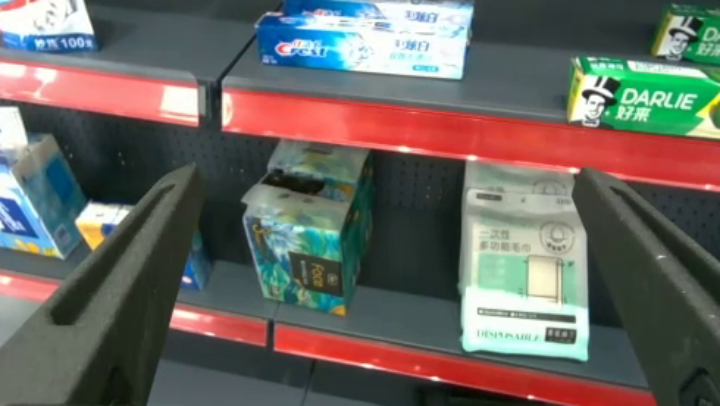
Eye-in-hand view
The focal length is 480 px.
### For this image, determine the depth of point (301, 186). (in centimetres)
Approx. 64.4 centimetres

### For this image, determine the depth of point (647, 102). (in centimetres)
Approx. 38.6 centimetres

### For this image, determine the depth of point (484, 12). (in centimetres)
Approx. 57.5 centimetres

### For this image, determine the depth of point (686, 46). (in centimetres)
Approx. 47.7 centimetres

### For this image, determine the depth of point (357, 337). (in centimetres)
Approx. 68.9 centimetres

